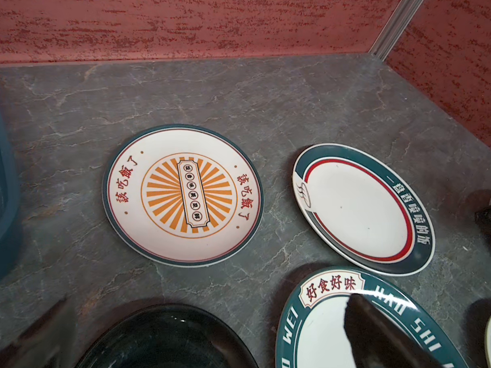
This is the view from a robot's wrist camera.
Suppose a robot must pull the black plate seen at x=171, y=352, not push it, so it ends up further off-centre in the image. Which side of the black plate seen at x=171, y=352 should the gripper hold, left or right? left
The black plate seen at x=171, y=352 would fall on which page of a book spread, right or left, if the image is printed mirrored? right
